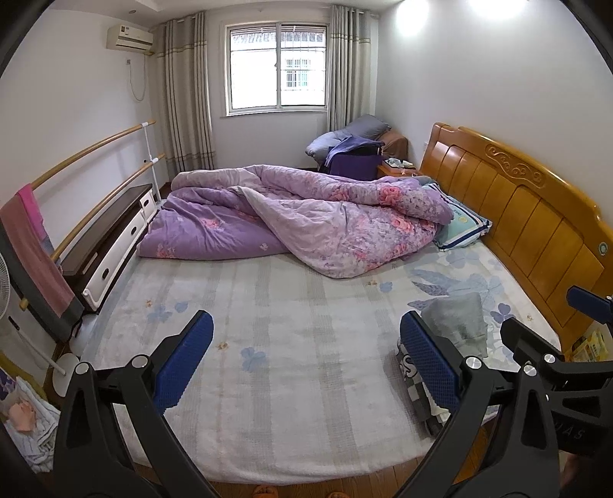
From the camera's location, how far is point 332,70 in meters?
2.423

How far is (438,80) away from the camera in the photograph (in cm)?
144.6

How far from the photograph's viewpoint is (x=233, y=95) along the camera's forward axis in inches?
103.49

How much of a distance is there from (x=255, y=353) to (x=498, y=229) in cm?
140.3

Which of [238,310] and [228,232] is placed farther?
[228,232]

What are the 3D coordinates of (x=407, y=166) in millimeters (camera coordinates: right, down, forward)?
(1033, -808, 2133)

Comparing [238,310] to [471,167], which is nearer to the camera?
[238,310]

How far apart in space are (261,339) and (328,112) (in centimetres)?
299.3

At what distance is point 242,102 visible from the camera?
8.901 feet

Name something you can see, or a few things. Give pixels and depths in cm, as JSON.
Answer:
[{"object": "low cabinet", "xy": [111, 238], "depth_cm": 144.9}]

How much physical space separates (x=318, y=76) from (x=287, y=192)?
2.331 meters

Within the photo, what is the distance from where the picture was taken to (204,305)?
82.8cm

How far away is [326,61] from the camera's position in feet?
7.871

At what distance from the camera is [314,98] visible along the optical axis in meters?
2.818

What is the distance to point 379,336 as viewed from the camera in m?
0.748

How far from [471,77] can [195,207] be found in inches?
83.91

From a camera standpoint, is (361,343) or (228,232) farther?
(228,232)

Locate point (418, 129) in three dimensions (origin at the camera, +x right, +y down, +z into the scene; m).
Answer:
(1.143, -1.179, 1.970)
